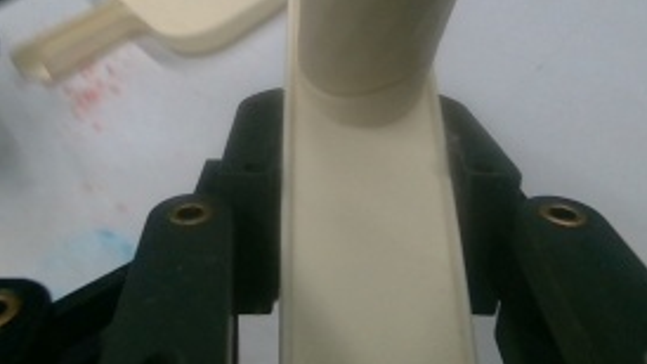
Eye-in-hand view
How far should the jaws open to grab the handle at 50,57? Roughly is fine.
30 millimeters
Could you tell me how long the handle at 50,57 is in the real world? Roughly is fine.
82 millimeters
